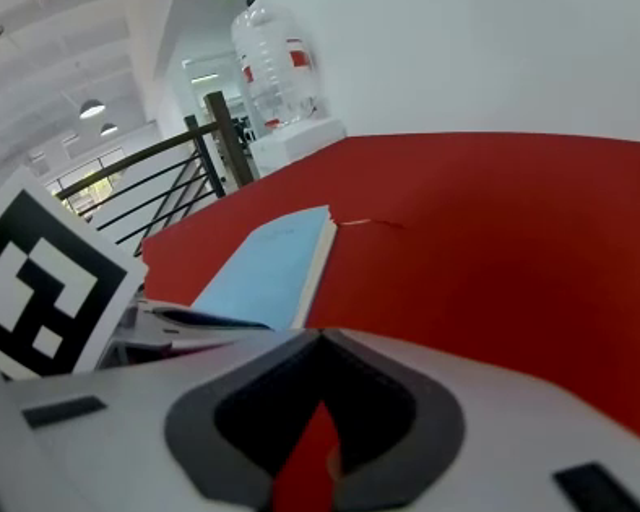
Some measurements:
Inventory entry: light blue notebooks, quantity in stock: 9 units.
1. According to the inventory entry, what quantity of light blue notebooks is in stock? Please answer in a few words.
9 units
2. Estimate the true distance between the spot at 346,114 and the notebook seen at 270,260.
About 74.5 centimeters apart.
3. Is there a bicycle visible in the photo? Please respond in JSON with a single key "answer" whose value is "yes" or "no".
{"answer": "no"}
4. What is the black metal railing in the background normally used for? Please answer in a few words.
Preventing people from falling
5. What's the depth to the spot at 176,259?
Somewhere near 42.0 centimeters.
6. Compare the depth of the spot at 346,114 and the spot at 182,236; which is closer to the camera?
The closer one is the spot at 182,236.
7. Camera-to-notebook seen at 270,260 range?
It's roughly 31.1 centimeters from the lens.
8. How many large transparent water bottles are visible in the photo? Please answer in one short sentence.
There is one large transparent water bottle.
